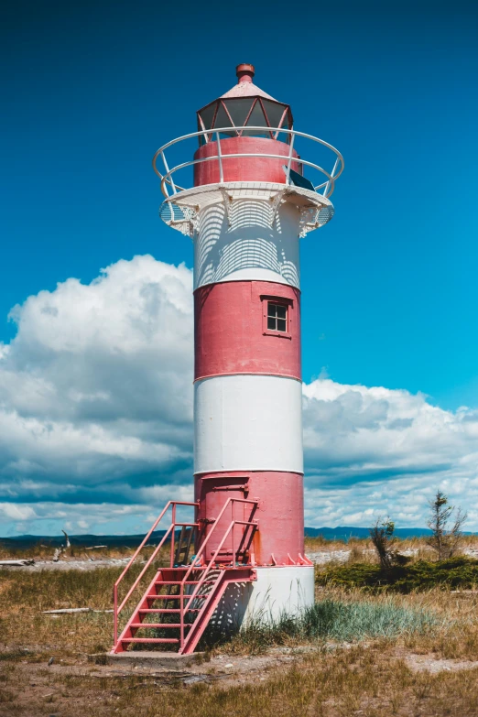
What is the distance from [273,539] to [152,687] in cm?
516

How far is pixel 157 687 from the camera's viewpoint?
37.8 feet

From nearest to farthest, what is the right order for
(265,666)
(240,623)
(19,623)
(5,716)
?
(5,716)
(265,666)
(240,623)
(19,623)

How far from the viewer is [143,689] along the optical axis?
11.4 metres

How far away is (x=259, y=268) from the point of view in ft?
56.3

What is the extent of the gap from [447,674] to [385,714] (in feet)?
6.78

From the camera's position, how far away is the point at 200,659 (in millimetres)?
13219

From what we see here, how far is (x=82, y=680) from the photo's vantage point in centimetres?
1182

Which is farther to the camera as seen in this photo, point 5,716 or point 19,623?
point 19,623

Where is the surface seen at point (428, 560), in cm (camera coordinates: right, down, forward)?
(581, 621, 2445)

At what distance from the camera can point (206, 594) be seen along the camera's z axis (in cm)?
1462

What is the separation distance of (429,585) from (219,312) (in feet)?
30.9

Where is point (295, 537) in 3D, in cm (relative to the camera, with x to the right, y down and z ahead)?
(117, 374, 1658)

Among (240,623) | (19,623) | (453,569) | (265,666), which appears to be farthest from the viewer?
(453,569)

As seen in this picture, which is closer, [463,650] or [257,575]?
[463,650]

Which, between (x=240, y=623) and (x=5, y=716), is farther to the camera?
(x=240, y=623)

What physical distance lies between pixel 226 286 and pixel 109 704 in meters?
9.13

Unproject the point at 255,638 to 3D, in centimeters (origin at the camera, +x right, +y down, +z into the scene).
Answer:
(31, 518, 1473)

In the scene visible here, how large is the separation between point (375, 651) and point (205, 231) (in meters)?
9.46

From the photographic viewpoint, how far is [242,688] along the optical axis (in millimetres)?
11172

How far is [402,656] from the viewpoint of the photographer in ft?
43.0

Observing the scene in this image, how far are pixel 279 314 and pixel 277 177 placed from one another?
10.1 ft

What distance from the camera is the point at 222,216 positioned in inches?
690
